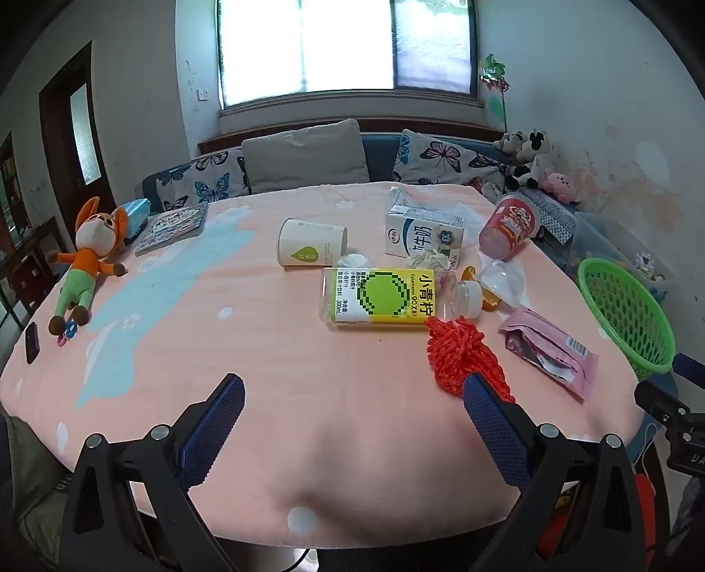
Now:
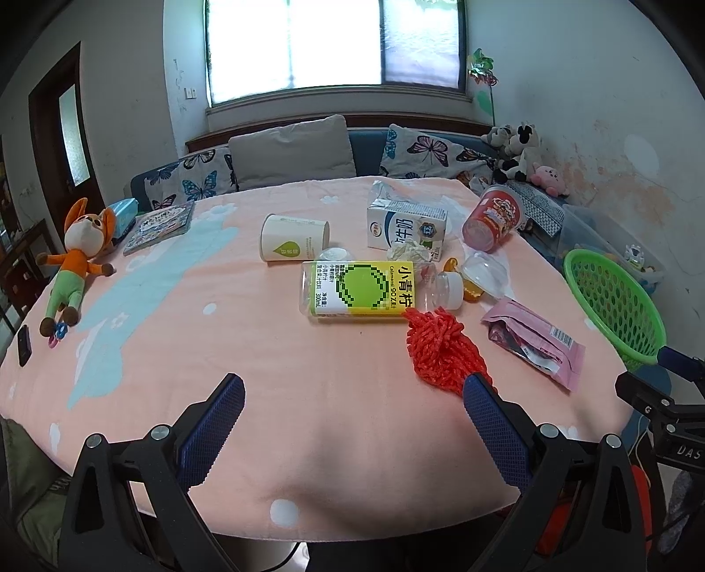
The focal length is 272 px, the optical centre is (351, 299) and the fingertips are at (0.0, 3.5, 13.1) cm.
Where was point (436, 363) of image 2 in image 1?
[457, 372]
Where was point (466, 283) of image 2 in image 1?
[484, 291]
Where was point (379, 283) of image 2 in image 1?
[400, 291]
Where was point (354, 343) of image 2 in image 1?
[373, 350]
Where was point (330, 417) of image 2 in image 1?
[348, 424]
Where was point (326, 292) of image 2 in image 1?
[347, 299]
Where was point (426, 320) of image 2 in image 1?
[447, 329]
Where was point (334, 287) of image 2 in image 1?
[355, 294]
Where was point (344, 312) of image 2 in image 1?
[364, 319]
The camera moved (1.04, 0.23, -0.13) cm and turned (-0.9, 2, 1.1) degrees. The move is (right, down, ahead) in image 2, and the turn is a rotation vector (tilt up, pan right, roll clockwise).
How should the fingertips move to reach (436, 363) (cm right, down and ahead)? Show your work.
Match in image 1: (457, 372)
Lens distortion: too large to triangulate
Depth ≈ 20.3 cm
Right of the camera ≈ 6.7 cm
Down from the camera ≈ 5.1 cm
Offset = (right, down, depth) - fingertips = (6.7, 5.1, 20.3) - (0.0, 3.5, 13.1) = (6.7, 1.6, 7.2) cm
Between the fingers? no
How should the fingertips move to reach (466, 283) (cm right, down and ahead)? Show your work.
Match in image 1: (484, 291)
Lens distortion: small
With the camera's turn undone = (484, 291) rotated by (0.9, -2, -1.1) degrees = (472, 284)
Parallax in x = 472 - 466 = 6 px, too small to triangulate
Depth ≈ 29.3 cm
Right of the camera ≈ 13.2 cm
Down from the camera ≈ -1.9 cm
Offset = (right, down, depth) - fingertips = (13.2, -1.9, 29.3) - (0.0, 3.5, 13.1) = (13.2, -5.4, 16.2) cm
Between the fingers? no
